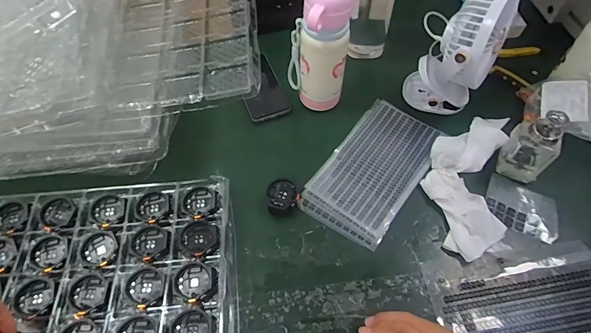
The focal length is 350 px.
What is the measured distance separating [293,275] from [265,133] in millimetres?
250

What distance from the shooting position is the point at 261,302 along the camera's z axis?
46.6 cm

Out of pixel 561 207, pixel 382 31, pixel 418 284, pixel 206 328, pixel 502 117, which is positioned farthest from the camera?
pixel 382 31

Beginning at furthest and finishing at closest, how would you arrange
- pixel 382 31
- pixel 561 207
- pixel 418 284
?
1. pixel 382 31
2. pixel 561 207
3. pixel 418 284

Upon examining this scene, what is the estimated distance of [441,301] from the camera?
0.458m

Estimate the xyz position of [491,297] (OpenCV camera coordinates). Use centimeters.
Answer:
(25.4, 17.0, 46.0)

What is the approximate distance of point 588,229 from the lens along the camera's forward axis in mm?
501

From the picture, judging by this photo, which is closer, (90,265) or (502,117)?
(90,265)

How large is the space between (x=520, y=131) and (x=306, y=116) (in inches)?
13.67

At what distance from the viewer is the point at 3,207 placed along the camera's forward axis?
1.719 feet

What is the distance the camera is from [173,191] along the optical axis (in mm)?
530

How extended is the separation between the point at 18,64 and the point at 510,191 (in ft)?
2.286

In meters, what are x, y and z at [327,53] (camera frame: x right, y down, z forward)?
(0.048, -0.167, 0.523)

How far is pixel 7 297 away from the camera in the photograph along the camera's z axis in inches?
17.99

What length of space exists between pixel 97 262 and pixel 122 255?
0.034m

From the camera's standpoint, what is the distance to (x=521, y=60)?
2.230 ft

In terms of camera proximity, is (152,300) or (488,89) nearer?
(152,300)

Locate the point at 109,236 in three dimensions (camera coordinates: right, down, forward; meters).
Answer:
(-0.260, 0.098, 0.495)

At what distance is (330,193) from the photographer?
54.1cm

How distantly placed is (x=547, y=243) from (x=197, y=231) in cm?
48.8

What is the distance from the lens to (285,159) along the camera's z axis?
0.613 m

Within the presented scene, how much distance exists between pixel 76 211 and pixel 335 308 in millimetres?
395

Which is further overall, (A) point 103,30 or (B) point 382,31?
(B) point 382,31
